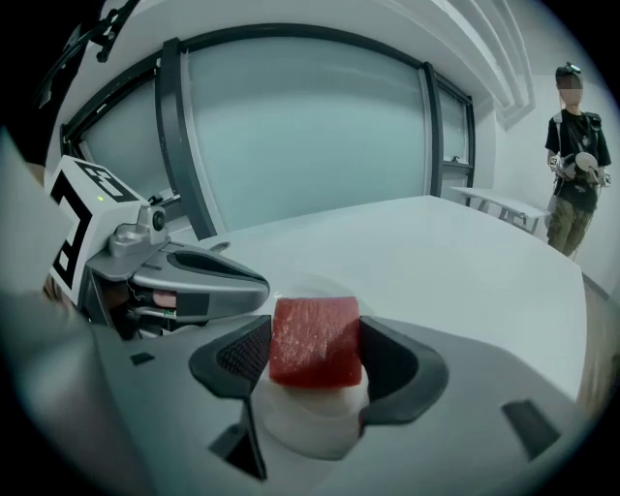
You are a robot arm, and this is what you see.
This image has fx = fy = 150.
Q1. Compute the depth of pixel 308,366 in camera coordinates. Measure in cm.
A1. 8.8 cm.

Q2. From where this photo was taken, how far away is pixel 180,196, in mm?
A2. 490 mm.

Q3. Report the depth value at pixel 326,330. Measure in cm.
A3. 9.8 cm.

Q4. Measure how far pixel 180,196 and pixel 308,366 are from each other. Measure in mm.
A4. 760 mm.

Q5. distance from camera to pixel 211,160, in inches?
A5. 22.0 in.

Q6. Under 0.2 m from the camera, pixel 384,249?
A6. No.

